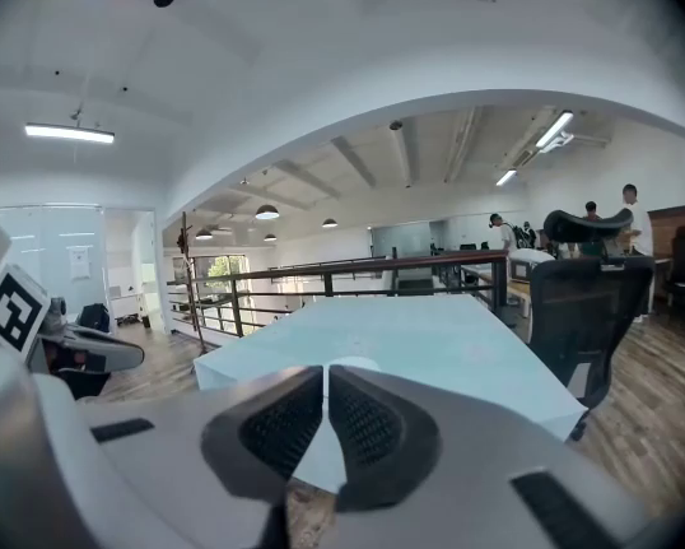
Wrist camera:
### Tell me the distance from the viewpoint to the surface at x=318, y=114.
It's about 1.35 m away.

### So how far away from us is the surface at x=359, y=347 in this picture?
Around 0.60 m.

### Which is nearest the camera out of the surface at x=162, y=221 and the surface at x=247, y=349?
The surface at x=247, y=349 is closest.

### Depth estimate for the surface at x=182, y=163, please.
Looks like 2.34 m.

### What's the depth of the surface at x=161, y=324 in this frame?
It's roughly 2.79 m from the lens.

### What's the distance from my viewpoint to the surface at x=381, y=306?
Looks like 1.06 m.

